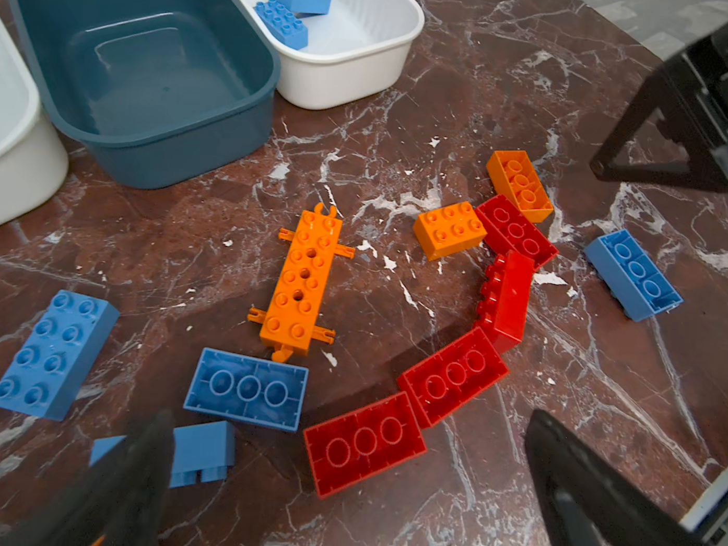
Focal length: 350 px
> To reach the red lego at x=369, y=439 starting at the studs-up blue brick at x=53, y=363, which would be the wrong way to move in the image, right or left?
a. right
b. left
b
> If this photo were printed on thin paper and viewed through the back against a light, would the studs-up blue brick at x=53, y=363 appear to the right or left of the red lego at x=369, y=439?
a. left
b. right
b
